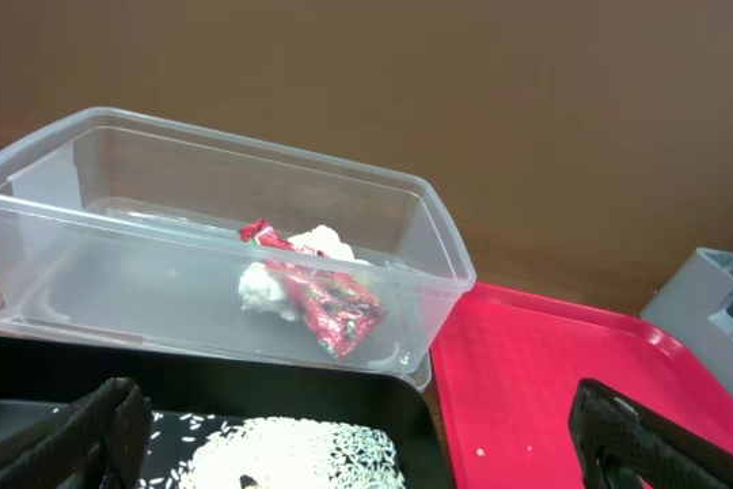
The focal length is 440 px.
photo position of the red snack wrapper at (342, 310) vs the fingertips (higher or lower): Higher.
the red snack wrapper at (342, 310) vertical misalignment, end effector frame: Down by 9.5 cm.
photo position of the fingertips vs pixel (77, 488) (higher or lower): Higher.
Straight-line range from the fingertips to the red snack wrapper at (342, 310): 19.8 cm.
